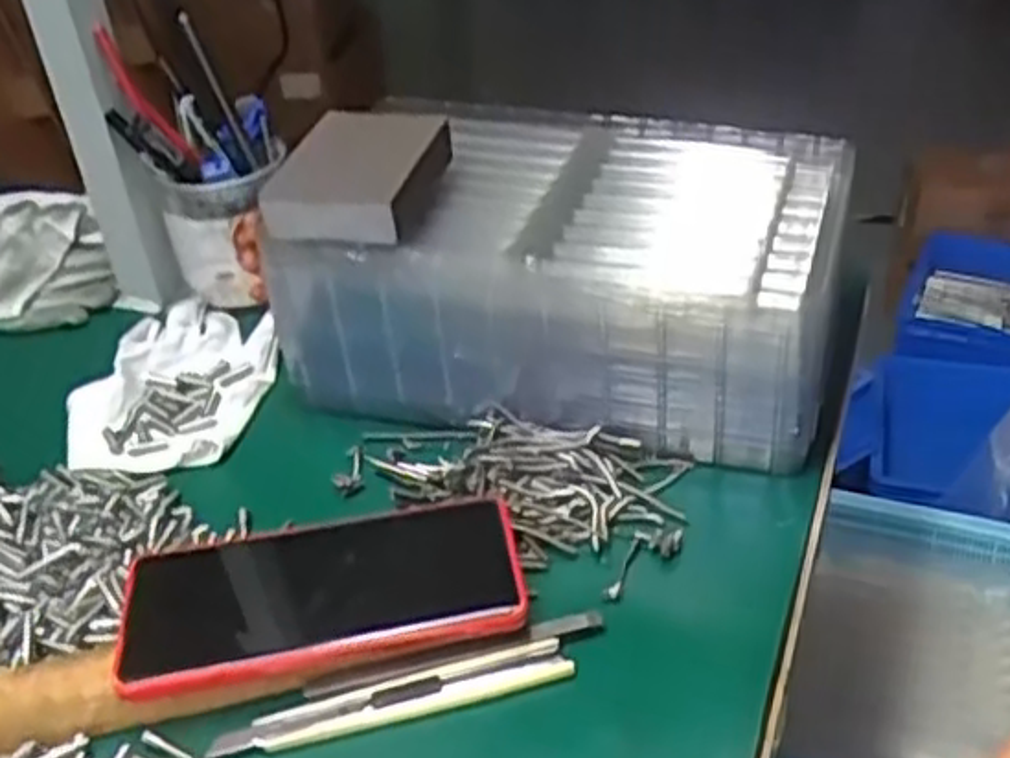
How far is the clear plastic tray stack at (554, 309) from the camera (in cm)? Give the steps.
Opposite edges: (262, 223), (834, 301)
True size across the line of sight ≈ 31.5 cm
Size in the image = sqrt((834 - 262)^2 + (301 - 223)^2) = 577 px
Focal length ≈ 1100 px
Depth = focal length * true size / size in the image = 1100 * 31.5 / 577 = 60.1 cm
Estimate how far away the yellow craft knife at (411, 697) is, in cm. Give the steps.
Opposite edges: (205, 755), (566, 659)
True size across the line of sight ≈ 15.0 cm
Size in the image = sqrt((566 - 205)^2 + (755 - 659)^2) = 374 px
Depth = focal length * true size / size in the image = 1100 * 15.0 / 374 = 44.1 cm
